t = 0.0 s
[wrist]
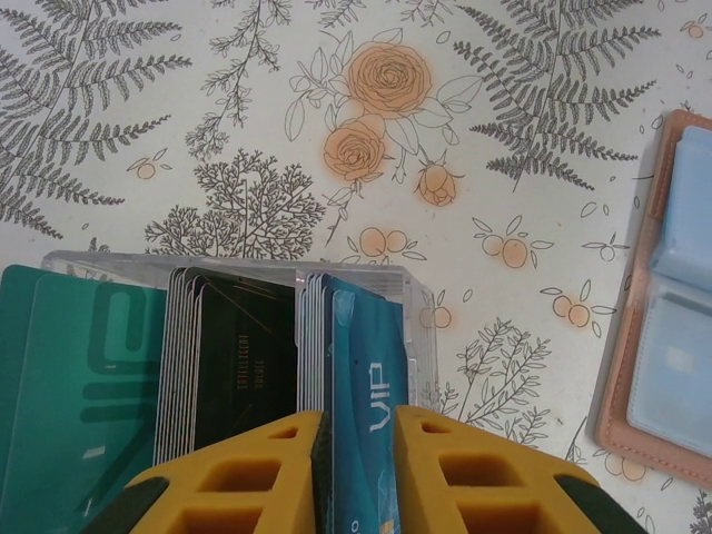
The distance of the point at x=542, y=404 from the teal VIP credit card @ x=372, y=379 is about 8.1 centimeters.
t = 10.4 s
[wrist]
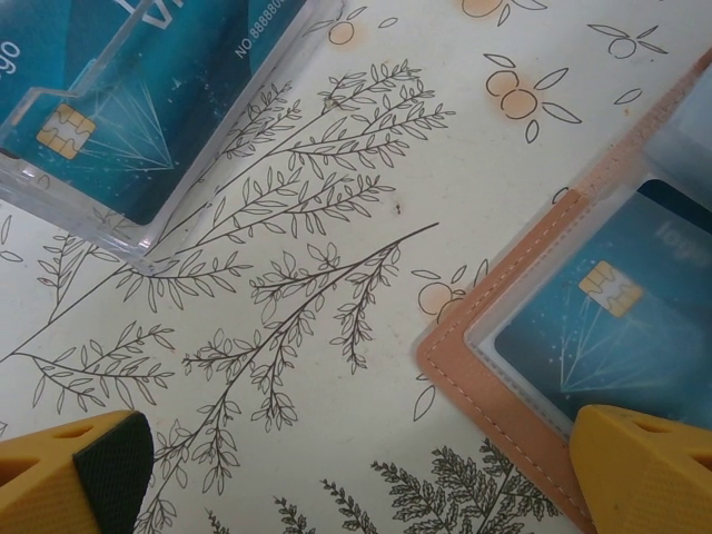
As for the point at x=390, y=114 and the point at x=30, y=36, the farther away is the point at x=390, y=114.
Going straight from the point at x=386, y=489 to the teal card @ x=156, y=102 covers 11.3 centimeters.
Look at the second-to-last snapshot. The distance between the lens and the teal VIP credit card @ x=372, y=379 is 13.7 centimeters.
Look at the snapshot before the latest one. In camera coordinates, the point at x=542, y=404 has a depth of 17.4 centimeters.
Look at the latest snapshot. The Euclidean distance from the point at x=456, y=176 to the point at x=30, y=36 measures 10.7 centimeters.
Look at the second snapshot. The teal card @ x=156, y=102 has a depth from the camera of 11.4 centimeters.
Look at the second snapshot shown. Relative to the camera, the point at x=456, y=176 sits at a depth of 11.8 centimeters.
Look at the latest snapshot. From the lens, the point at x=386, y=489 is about 10.3 centimeters away.
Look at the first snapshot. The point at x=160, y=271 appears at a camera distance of 17.8 centimeters.
